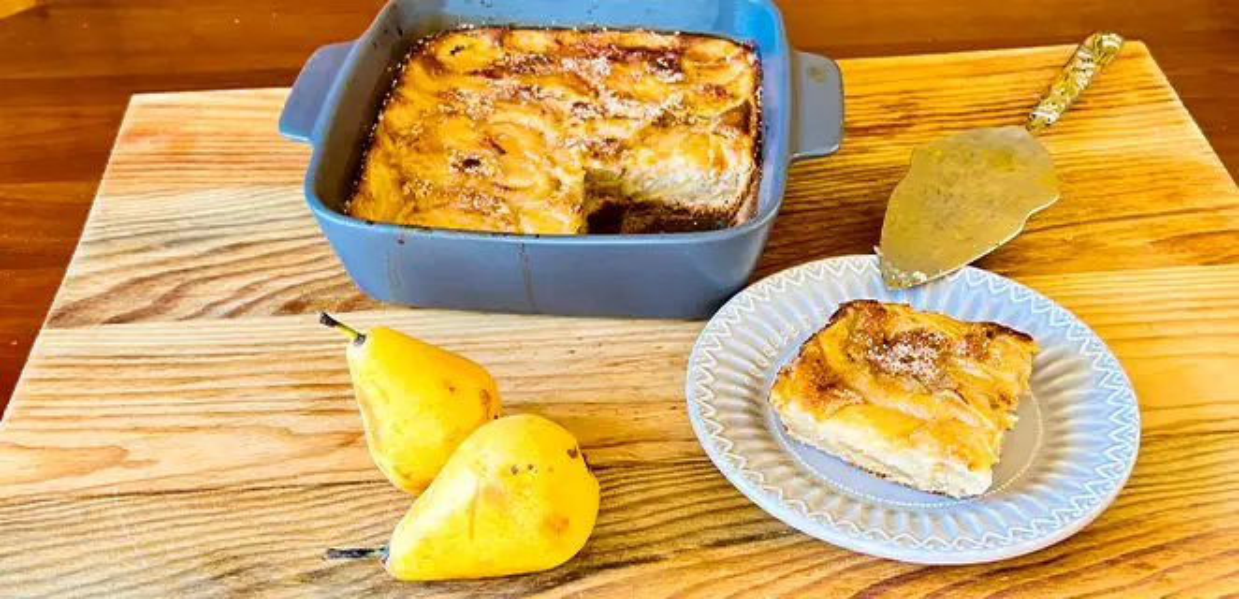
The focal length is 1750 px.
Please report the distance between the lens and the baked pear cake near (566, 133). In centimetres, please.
92.8cm.
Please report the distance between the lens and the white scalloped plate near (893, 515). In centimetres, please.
76.0cm.
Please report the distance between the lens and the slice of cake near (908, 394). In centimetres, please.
77.5cm.
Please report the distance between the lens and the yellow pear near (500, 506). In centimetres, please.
71.7cm.
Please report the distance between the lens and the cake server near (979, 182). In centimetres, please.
93.0cm.
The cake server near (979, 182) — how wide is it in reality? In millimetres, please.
Looks like 66mm.
